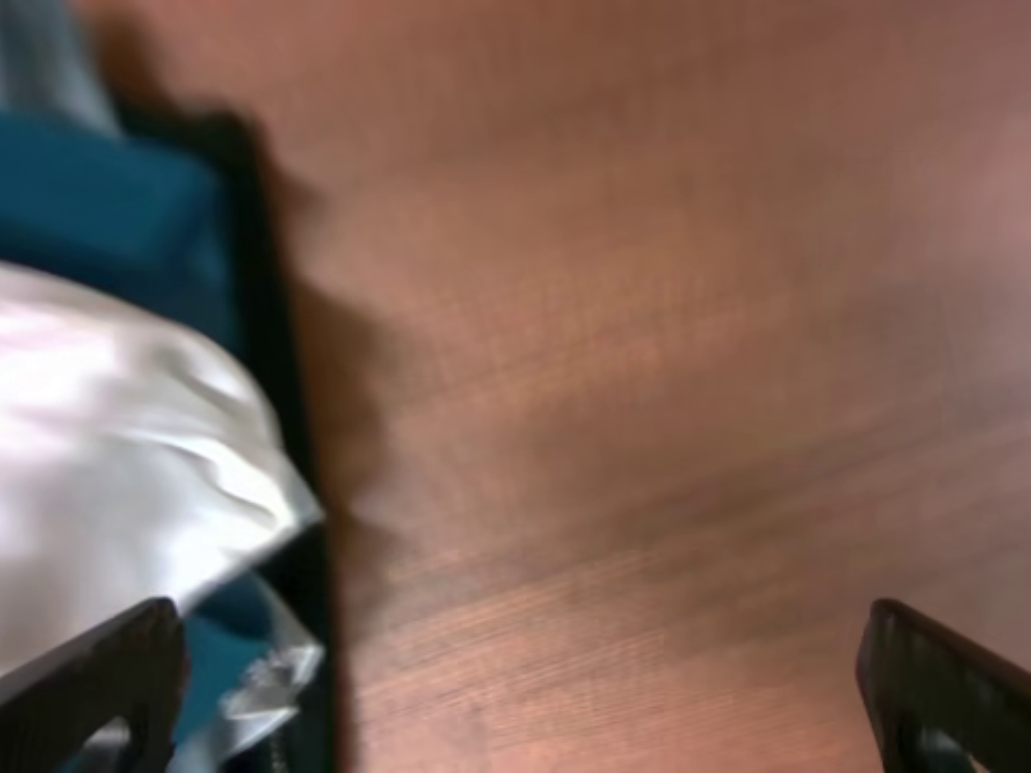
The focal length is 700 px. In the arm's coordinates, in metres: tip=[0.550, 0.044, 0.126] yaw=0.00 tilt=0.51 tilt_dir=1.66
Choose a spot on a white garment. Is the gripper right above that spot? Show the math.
White garment: pixel (69, 484)
Spot straight below the gripper: (545, 510)
Error right in the image ≈ -0.102 m
Error up in the image ≈ 0.015 m
Image right, in the arm's axes = (cos(yaw), sin(yaw)) = (cos(0.00), sin(0.00)) = (1.000, 0.000)
Image up, in the arm's axes = (-sin(yaw), cos(yaw)) = (0.000, 1.000)
Move = error right × image right + error up × image up = -0.102 × (1.000, 0.000) + 0.015 × (0.000, 1.000) = (-0.102, 0.015) m
New position = tip + move = (0.550, 0.044) + (-0.102, 0.015) = (0.448, 0.059) m
Distance to move = √((-0.102)² + 0.015²) = 0.103 m
Lined up (within 0.02 m)? 0.103 ≥ 0.02, so no
